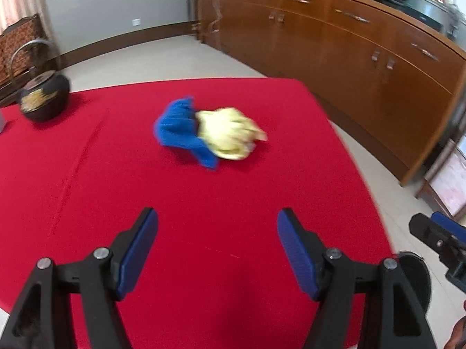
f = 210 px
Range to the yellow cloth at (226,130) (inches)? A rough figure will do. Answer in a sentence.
The distance from the camera to the yellow cloth at (226,130) is 10 in.
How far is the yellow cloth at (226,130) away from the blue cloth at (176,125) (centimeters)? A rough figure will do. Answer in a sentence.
Measured in 3D, the distance from the yellow cloth at (226,130) to the blue cloth at (176,125) is 6 cm.
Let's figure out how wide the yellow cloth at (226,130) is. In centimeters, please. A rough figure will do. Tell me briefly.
The yellow cloth at (226,130) has a width of 8 cm.
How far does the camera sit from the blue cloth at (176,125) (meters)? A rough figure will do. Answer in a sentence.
From the viewpoint of this photo, the blue cloth at (176,125) is 0.27 m away.
